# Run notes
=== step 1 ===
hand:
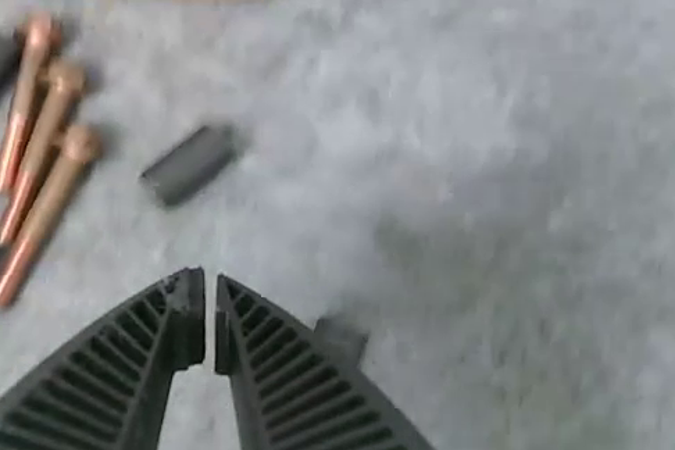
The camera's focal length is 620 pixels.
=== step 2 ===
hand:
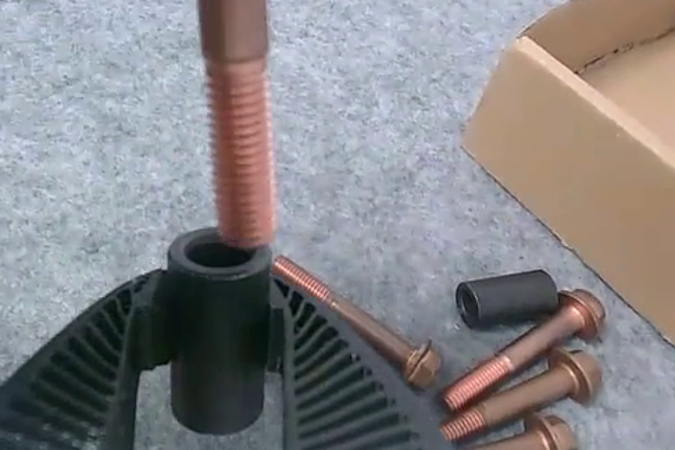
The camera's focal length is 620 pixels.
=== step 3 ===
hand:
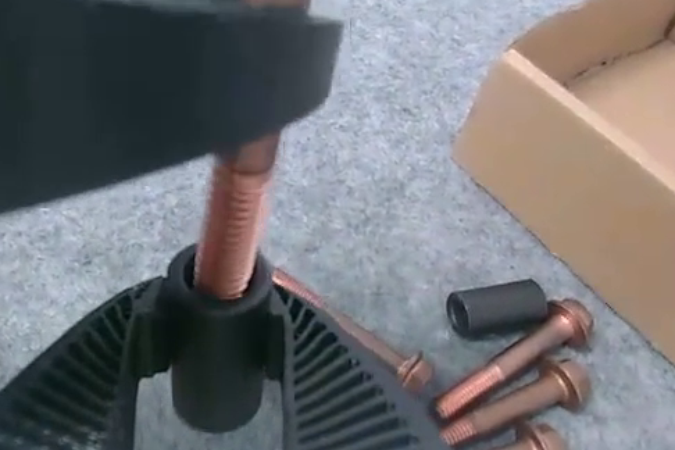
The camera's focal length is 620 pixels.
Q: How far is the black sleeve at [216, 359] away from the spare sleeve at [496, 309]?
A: about 0.160 metres
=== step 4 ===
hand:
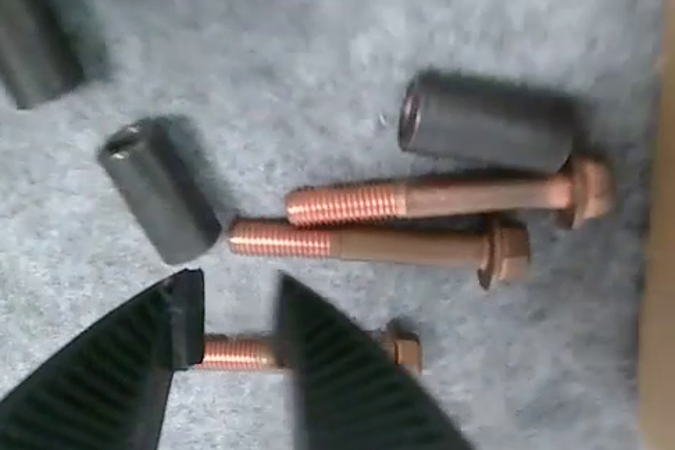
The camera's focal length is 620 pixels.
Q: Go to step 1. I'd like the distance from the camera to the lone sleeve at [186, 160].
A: about 0.230 metres
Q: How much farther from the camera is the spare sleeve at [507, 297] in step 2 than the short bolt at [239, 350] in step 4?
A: 0.054 metres
